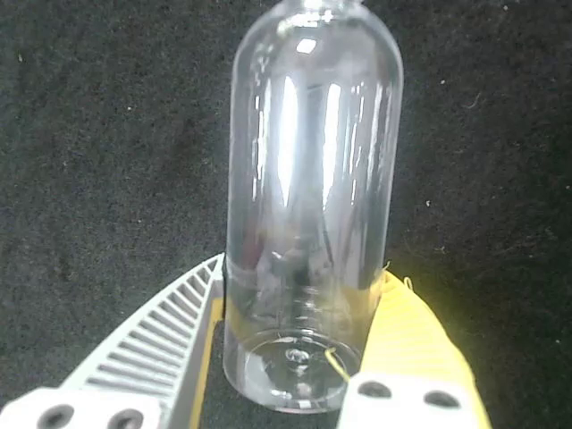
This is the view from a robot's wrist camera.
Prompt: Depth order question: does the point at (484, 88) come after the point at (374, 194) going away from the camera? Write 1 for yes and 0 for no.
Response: 1

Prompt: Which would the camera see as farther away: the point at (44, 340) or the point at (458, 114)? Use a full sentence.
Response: Given the point at (44, 340) and the point at (458, 114), the farther one from the lens is the point at (44, 340).

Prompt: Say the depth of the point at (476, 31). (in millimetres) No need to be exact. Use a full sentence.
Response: In this image, the depth of the point at (476, 31) is roughly 130 mm.

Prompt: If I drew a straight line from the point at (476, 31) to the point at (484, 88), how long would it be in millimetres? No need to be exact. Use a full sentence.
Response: Between the point at (476, 31) and the point at (484, 88), the distance is 18 mm.

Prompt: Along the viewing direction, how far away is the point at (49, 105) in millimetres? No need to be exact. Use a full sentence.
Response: From the viewpoint of this photo, the point at (49, 105) is 153 mm away.

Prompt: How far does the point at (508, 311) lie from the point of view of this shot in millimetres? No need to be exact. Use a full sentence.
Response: From the lens, the point at (508, 311) is about 129 mm away.

